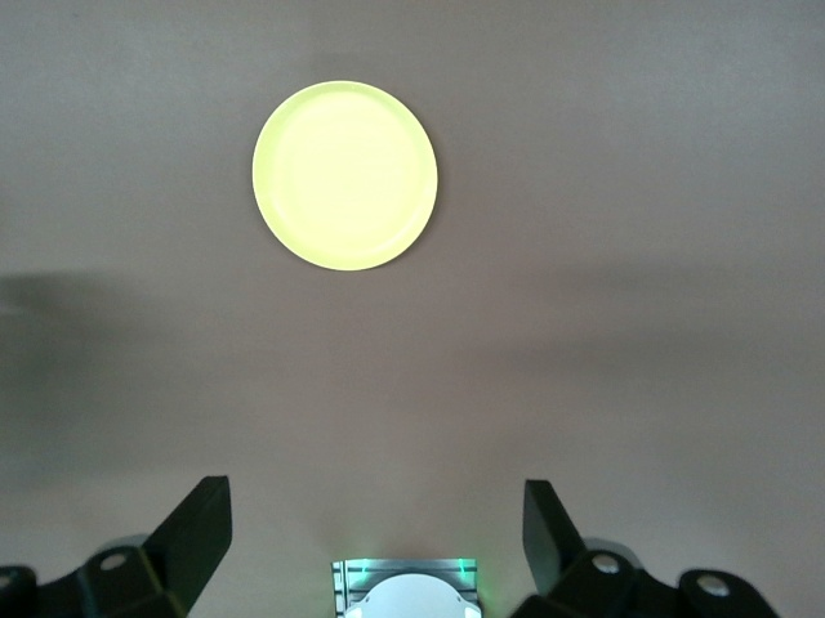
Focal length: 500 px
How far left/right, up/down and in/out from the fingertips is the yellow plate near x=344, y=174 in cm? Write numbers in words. Left: six centimetres, up: sixteen centimetres, forward: thirty-seven centimetres.
